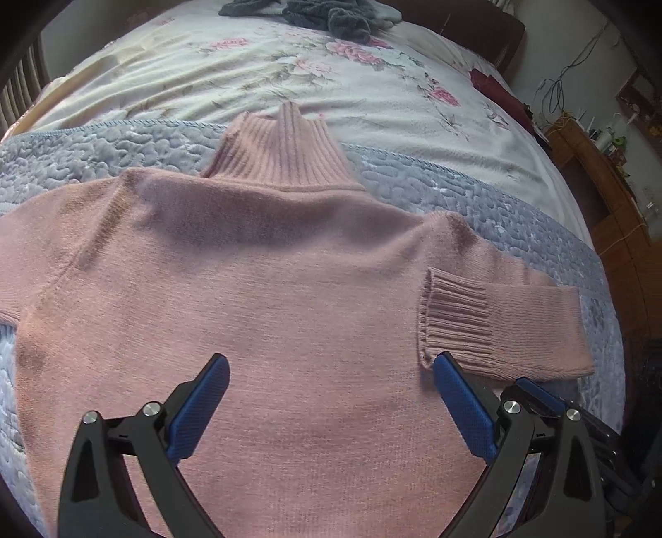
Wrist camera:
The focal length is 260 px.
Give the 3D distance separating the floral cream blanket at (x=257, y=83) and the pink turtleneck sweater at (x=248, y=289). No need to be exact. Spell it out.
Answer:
three hundred forty-five millimetres
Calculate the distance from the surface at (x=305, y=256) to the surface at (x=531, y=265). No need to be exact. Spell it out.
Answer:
three hundred four millimetres
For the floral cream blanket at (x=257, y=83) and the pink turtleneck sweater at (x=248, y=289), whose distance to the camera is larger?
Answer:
the floral cream blanket
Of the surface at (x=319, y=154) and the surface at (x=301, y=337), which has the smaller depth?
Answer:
the surface at (x=301, y=337)
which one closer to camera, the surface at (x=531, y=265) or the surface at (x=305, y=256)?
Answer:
the surface at (x=305, y=256)
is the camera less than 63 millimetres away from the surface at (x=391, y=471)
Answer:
no
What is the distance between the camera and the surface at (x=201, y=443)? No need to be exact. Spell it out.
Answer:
one hundred twenty-three millimetres
